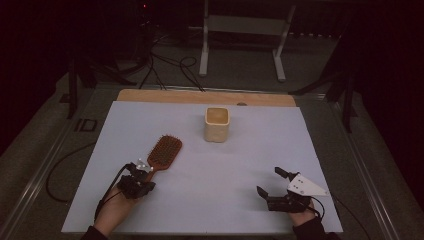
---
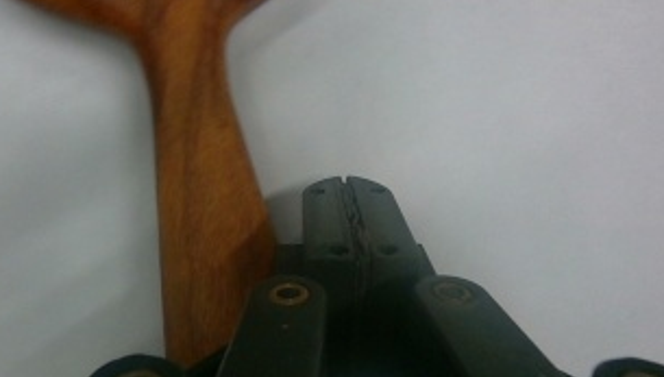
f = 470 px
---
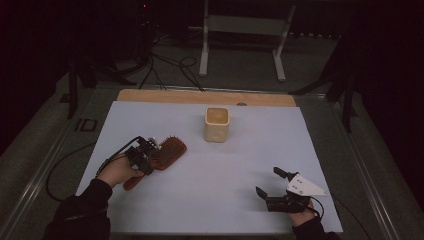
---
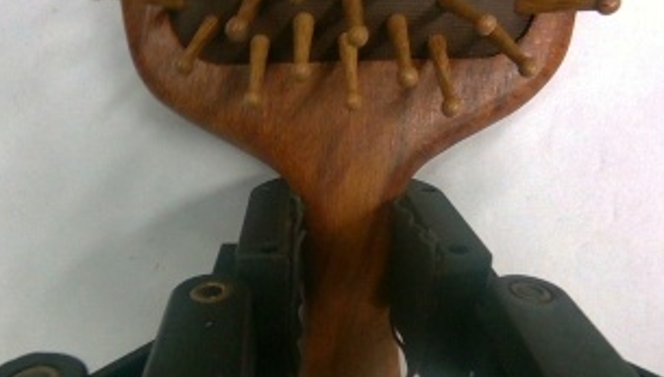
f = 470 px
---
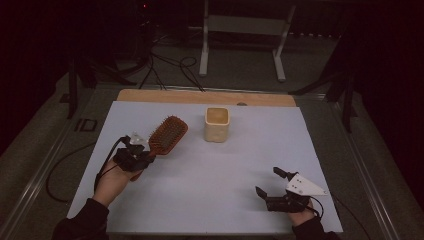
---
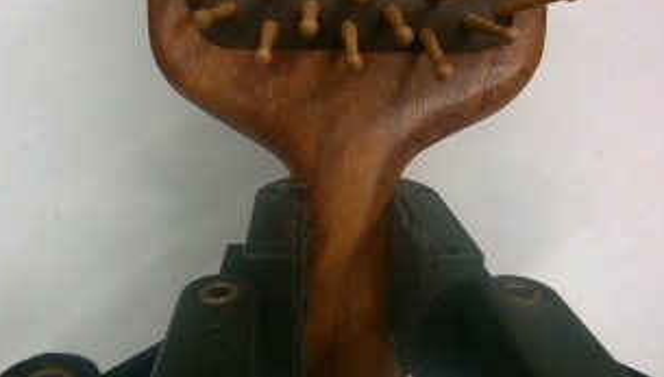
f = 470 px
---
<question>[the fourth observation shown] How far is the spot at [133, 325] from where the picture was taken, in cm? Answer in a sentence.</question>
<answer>I'd say 10.8 centimeters.</answer>
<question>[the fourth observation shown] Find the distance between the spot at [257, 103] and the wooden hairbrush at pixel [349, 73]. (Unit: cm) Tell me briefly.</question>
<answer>About 1.5 centimeters, straight-line.</answer>
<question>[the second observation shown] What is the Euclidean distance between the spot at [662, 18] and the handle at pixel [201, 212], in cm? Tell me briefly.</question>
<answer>Just about 13.8 centimeters.</answer>
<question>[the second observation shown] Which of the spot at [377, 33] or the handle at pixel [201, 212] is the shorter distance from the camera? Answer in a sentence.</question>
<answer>The handle at pixel [201, 212] is closest.</answer>
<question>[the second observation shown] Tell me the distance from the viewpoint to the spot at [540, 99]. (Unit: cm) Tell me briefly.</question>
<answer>Somewhere near 12.9 centimeters.</answer>
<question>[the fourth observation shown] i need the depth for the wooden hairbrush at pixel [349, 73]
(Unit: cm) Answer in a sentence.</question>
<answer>The wooden hairbrush at pixel [349, 73] sits about 7.2 centimeters away.</answer>
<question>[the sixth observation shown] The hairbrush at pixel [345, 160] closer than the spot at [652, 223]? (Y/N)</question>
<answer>Y</answer>
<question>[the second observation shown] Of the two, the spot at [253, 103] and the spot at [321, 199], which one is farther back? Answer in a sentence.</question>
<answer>I think the spot at [253, 103].</answer>
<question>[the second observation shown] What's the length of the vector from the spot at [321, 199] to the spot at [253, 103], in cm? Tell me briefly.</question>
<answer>About 3.9 centimeters apart.</answer>
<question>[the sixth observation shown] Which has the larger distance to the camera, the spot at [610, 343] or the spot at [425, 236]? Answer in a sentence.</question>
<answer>That would be the spot at [610, 343].</answer>
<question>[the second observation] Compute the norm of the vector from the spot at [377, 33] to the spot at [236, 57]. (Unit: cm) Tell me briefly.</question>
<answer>3.8 centimeters or so.</answer>
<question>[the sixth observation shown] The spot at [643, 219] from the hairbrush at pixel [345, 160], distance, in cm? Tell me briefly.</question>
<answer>Approximately 14.9 centimeters.</answer>
